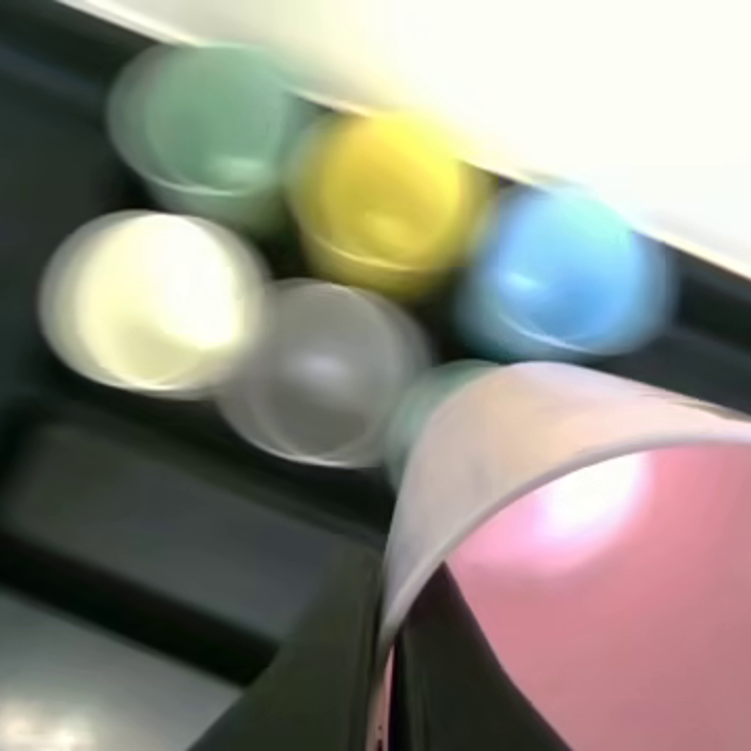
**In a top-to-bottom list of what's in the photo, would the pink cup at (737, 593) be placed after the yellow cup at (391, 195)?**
yes

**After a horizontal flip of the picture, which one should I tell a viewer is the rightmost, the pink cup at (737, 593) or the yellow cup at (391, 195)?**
the yellow cup

